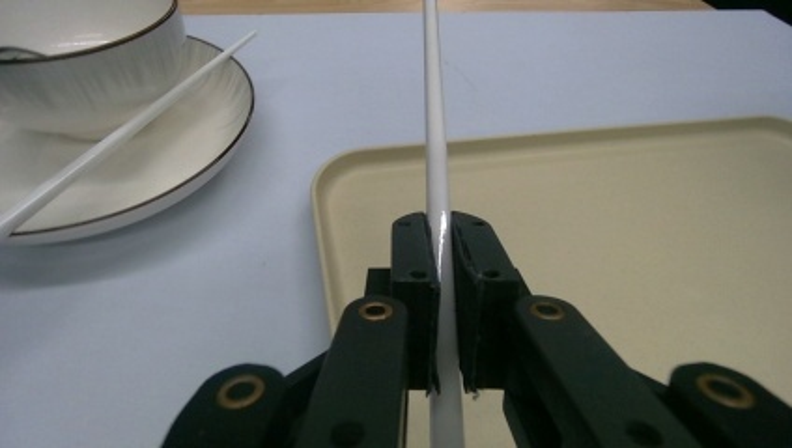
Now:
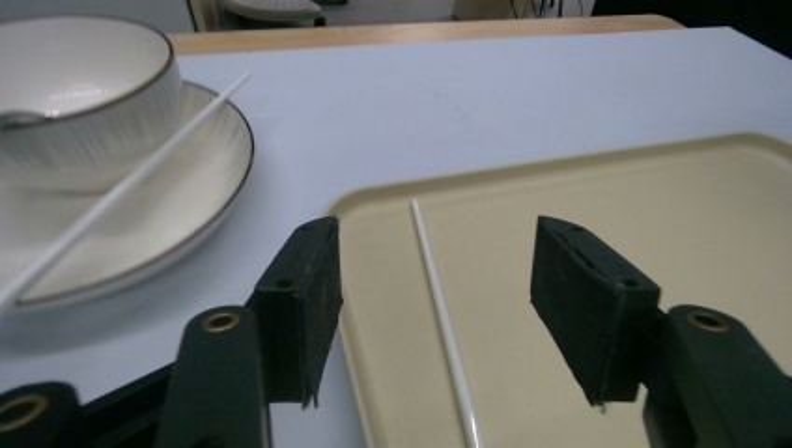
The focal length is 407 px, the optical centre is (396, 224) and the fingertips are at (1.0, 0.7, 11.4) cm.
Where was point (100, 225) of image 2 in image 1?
[96, 169]
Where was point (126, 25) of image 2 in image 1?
out of view
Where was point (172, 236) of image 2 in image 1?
[169, 184]
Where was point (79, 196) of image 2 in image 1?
[79, 142]
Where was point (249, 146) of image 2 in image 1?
[249, 103]
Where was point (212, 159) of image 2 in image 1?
[213, 115]
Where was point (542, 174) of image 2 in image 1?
[545, 147]
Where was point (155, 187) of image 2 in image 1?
[156, 138]
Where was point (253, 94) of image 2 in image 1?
[261, 55]
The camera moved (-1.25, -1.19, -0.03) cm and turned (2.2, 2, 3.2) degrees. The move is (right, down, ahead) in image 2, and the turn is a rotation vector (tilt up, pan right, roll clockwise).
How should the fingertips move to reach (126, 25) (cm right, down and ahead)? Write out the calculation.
In image 1: out of view, so can't triangulate
Depth by eye: about 23.7 cm
Right of the camera: about -15.9 cm
Down from the camera: about -11.8 cm
Offset = (right, down, depth) - fingertips = (-15.9, -11.8, 23.7) - (1.0, 0.7, 11.4) = (-16.9, -12.5, 12.3) cm
Between the fingers? no
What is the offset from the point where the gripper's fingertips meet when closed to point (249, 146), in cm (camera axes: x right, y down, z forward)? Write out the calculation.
In image 1: (249, 103)
Lens distortion: small
Corrected for the turn = (249, 103) rotated by (-2.2, -2, -3.2) degrees = (228, 127)
Parallax in x = 228 - 249 = -21 px
Pixels from centre = 228 - 396 = -168 px
Depth = (focal length * move right - pixels from centre * move ahead) / parallax = (407 * (-1.25) - (-168) * (-0.03)) / (-21) = (-508.75 - 5.04) / (-21) = -513.79 / (-21) = 24.5 cm
Right of the camera = (x - centre x) * depth / focal length = (249 - 396) * 24.5 / 407 = -8.8 cm
Down from the camera = (y - centre y) * depth / focal length = (146 - 224) * 24.5 / 407 = -4.7 cm
Offset = (right, down, depth) - fingertips = (-8.8, -4.7, 24.5) - (1.0, 0.7, 11.4) = (-9.8, -5.4, 13.1) cm
Between the fingers? no
